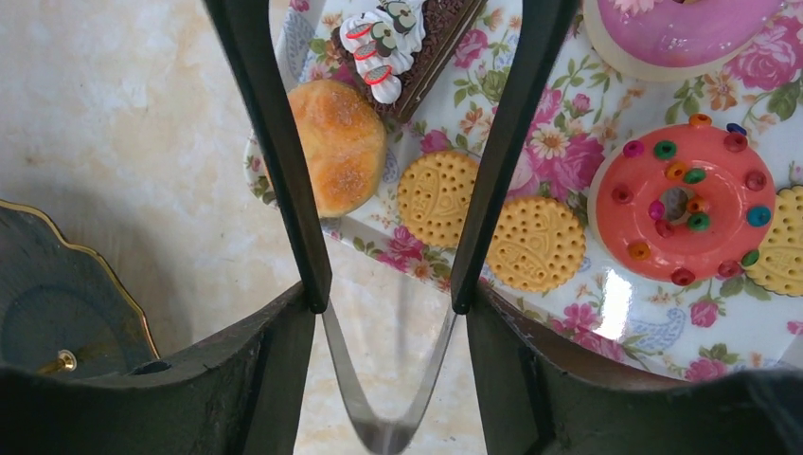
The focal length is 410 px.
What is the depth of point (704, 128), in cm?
16.0
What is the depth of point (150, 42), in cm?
24.6
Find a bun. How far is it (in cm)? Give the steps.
Location: (338, 123)
Edge pixels: (327, 80), (360, 205)
Apparent size = sqrt((360 - 327)^2 + (205 - 80)^2) = 129 px
Real size ≈ 6.1 cm
Depth = focal length * real size / apparent size = 410 * 6.1 / 129 = 19.4 cm
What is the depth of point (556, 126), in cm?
19.6
